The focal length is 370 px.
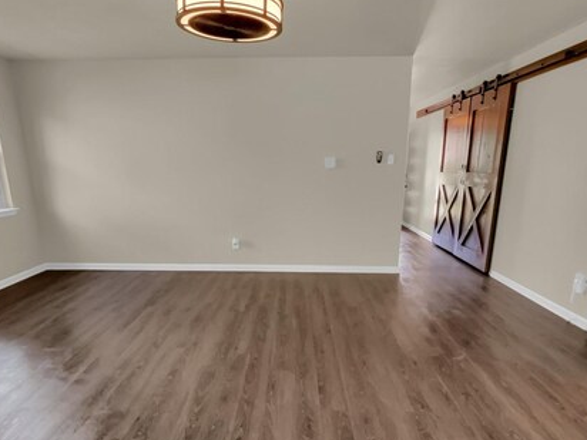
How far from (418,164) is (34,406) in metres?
6.80

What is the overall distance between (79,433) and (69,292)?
2370 mm

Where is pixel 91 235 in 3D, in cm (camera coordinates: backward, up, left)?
(-441, -21, 249)

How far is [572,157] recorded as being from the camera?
3.26 metres

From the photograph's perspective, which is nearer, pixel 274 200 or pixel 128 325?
pixel 128 325

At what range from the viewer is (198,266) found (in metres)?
4.47

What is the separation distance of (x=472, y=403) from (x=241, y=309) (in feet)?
6.40

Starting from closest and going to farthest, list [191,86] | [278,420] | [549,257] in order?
[278,420]
[549,257]
[191,86]

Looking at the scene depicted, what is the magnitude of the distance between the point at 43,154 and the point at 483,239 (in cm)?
530

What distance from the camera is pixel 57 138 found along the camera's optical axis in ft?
13.9

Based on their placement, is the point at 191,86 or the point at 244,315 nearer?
the point at 244,315

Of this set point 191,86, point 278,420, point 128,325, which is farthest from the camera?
point 191,86

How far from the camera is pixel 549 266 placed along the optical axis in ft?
11.3

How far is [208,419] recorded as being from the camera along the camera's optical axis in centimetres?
180

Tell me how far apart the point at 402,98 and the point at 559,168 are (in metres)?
1.67

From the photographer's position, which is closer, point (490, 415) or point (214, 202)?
point (490, 415)

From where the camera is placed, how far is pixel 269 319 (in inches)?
120

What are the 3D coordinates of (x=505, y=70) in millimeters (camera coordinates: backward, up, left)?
(-4361, 1622, -2323)

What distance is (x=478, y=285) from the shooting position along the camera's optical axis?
4078mm

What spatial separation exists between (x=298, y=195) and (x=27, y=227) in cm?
321

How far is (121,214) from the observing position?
4.36m

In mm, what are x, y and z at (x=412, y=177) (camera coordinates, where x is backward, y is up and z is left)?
(-7504, 796, -2324)

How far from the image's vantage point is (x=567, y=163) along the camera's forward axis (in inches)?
130
